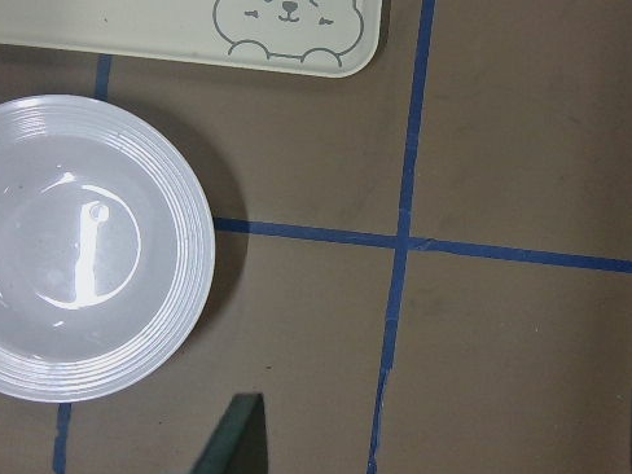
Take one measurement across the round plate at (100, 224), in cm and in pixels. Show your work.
Actual size ≈ 21.9 cm
Edges: (99, 101), (99, 395)
Size in pixels = 395 − 101 = 294 px
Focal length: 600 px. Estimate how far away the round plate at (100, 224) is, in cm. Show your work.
Depth = focal length × actual size / size in pixels = 600 × 21.9 / 294 = 44.7 cm
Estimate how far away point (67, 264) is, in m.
0.460
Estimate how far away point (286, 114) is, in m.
0.476
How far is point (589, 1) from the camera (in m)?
0.493
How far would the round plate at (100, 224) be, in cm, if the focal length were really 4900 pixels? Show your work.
Depth = focal length × actual size / size in pixels = 4900 × 21.9 / 294 = 365.0 cm
